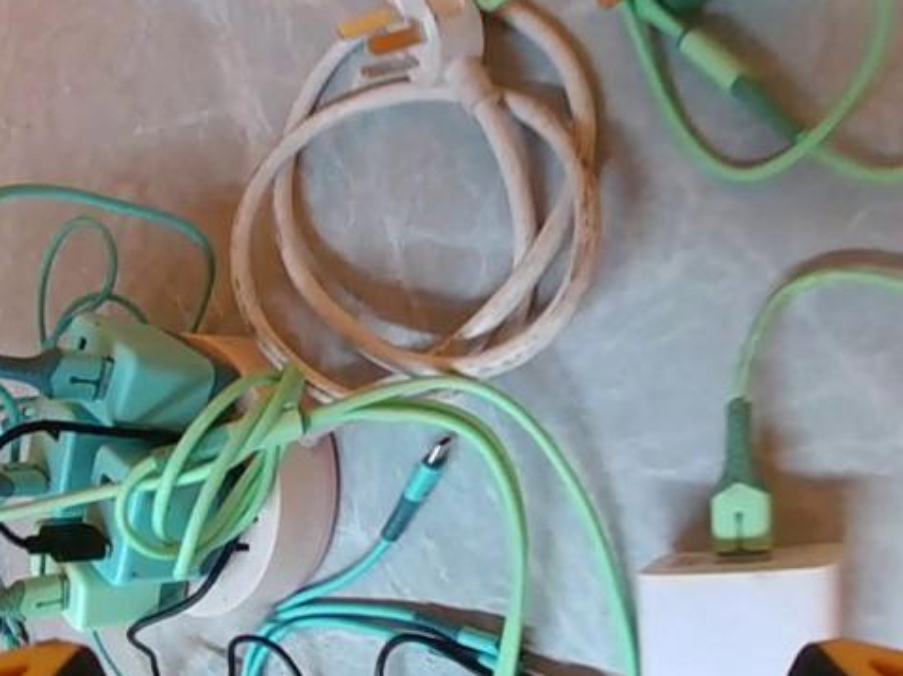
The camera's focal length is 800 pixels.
(1) If a sideways scanning beam hits the white flat-pin plug at pixel [422, 38] after the white square charger at pixel [739, 624], is it travelling toward the right or left?
Solution: left
(2) Would a rightward sideways sweep of the gripper, in the camera's view, be the direction that could clip the white square charger at pixel [739, 624]?
Solution: yes
(3) Pulled directly away from the camera, would the white square charger at pixel [739, 624] lead the way ahead of the white flat-pin plug at pixel [422, 38]?
Solution: no
